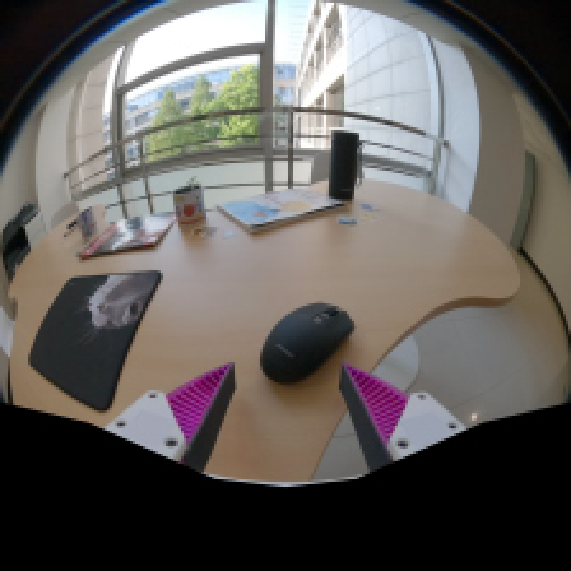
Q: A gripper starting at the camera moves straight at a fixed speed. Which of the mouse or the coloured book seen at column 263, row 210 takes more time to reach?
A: the coloured book
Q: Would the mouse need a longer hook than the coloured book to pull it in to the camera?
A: no
